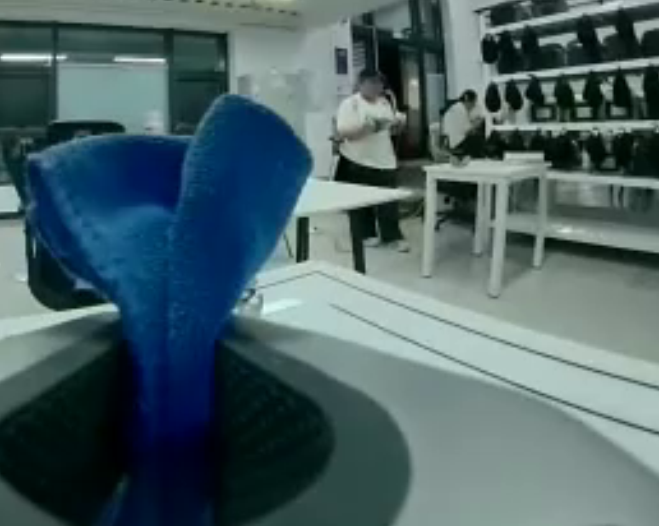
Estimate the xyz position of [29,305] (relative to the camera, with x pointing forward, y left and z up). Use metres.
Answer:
(1.896, 1.699, -0.379)

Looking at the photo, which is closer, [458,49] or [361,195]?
[361,195]

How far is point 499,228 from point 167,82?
151.19 inches

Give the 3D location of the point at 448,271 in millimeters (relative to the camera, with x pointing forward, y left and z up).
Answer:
(3040, -859, -84)

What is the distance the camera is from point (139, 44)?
11.842ft

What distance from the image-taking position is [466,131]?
4.650 meters

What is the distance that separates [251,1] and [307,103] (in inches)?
63.26

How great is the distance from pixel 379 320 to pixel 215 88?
15.315 feet

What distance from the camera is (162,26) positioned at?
3.706 metres

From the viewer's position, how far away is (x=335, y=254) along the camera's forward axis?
11.319ft

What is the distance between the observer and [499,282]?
2589 mm

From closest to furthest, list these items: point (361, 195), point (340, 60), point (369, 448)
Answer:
1. point (369, 448)
2. point (361, 195)
3. point (340, 60)

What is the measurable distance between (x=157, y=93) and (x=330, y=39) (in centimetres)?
272.8

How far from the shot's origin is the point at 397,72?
5.636 metres

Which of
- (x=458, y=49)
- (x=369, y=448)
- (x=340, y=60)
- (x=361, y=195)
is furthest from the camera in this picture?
(x=458, y=49)

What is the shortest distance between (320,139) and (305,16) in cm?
174.8

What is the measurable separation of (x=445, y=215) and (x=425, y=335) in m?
4.044

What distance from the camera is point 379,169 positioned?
325.8 cm

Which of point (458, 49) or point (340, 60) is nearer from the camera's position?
point (340, 60)

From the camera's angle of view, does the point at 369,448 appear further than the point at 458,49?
No

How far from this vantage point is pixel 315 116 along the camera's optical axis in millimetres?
5265

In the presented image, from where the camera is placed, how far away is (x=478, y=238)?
11.193 ft

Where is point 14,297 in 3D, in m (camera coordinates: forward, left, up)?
(1.934, 1.871, -0.362)
